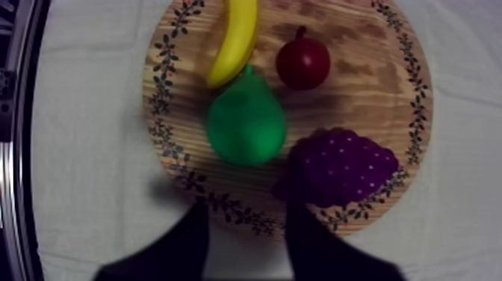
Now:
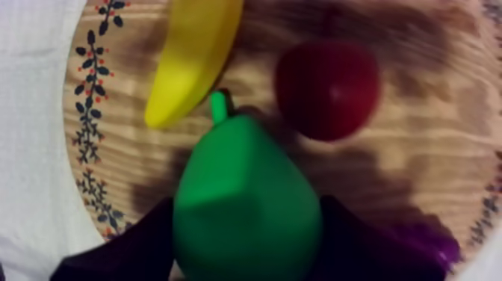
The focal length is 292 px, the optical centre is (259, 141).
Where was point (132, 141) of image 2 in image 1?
[193, 100]
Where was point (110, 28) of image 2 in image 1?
[179, 34]
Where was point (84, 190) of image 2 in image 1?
[154, 134]
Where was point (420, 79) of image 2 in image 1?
[353, 64]
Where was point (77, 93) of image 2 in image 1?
[155, 70]
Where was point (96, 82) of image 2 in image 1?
[169, 64]
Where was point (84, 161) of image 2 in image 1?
[157, 114]
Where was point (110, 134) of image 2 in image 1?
[178, 96]
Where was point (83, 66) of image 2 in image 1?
[160, 55]
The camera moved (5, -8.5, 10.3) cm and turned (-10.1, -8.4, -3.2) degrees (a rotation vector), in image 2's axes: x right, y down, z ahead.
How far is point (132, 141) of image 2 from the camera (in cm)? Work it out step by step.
Match in image 1: (193, 100)
Lens distortion: too large to triangulate
Depth ≈ 14.9 cm
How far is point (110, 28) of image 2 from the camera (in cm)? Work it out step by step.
Match in image 1: (179, 34)
Lens distortion: too large to triangulate
Depth ≈ 13.5 cm
